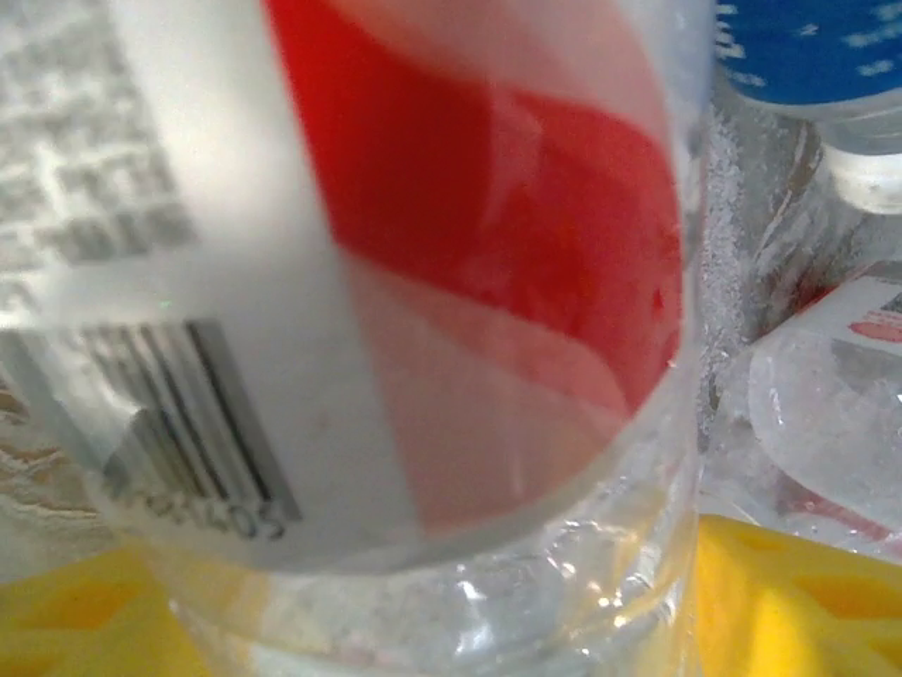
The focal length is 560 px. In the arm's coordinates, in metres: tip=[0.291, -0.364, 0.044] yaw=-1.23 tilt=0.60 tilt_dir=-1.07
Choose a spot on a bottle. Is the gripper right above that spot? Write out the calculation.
Bottle: at (819, 62)
Going straight down, the gripper lands at: (395, 474)
Error right in the image ≈ 0.062 m
Error up in the image ≈ 0.076 m
Image right, in the arm's axes = (cos(yaw), sin(yaw)) = (cos(-1.23), sin(-1.23)) = (0.334, -0.942)
Image up, in the arm's axes = (-sin(yaw), cos(yaw)) = (0.942, 0.334)
Move = error right * image right + error up * image up = 0.062 * (0.334, -0.942) + 0.076 * (0.942, 0.334) = (0.092, -0.033) m
Target = tip + move = (0.291, -0.364) + (0.092, -0.033) = (0.383, -0.397) m
Length of the move = sqrt(0.092^2 + (-0.033)^2) = 0.098 m
Lined up (within 0.02 m)? 0.098 >= 0.02, so no
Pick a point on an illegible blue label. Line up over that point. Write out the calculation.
Illegible blue label: at (794, 52)
Going straight down, the gripper lands at: (395, 474)
Error right in the image ≈ 0.060 m
Error up in the image ≈ 0.077 m
Image right, in the arm's axes = (cos(yaw), sin(yaw)) = (cos(-1.23), sin(-1.23)) = (0.334, -0.942)
Image up, in the arm's axes = (-sin(yaw), cos(yaw)) = (0.942, 0.334)
Move = error right * image right + error up * image up = 0.060 * (0.334, -0.942) + 0.077 * (0.942, 0.334) = (0.093, -0.031) m
Target = tip + move = (0.291, -0.364) + (0.093, -0.031) = (0.384, -0.395) m
Length of the move = sqrt(0.093^2 + (-0.031)^2) = 0.098 m
Lined up already (within 0.02 m)? 0.098 >= 0.02, so no
